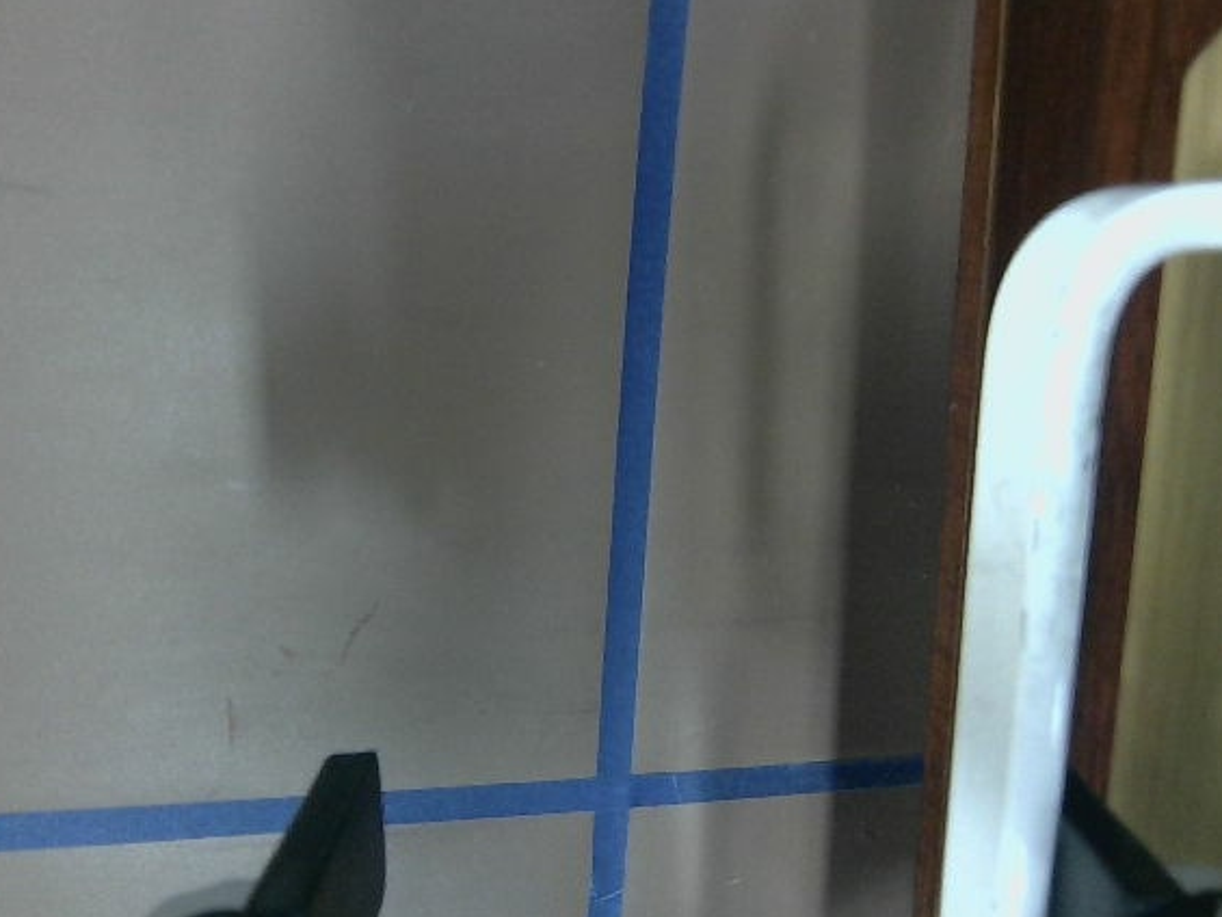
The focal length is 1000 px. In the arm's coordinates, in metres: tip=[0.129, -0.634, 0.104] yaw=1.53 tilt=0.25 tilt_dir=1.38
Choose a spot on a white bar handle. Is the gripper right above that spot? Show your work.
White bar handle: at (1041, 535)
Spot straight below the gripper: (546, 568)
Offset right in the image ≈ 0.039 m
Offset up in the image ≈ 0.044 m
Image right, in the arm's axes = (cos(yaw), sin(yaw)) = (cos(1.53), sin(1.53)) = (0.041, 0.999)
Image up, in the arm's axes = (-sin(yaw), cos(yaw)) = (-0.999, 0.041)
Move = offset right * image right + offset up * image up = 0.039 * (0.041, 0.999) + 0.044 * (-0.999, 0.041) = (-0.042, 0.041) m
Target = tip + move = (0.129, -0.634) + (-0.042, 0.041) = (0.087, -0.593) m
Length of the move = sqrt((-0.042)^2 + 0.041^2) = 0.059 m
Lined up (within 0.02 m)? 0.059 >= 0.02, so no
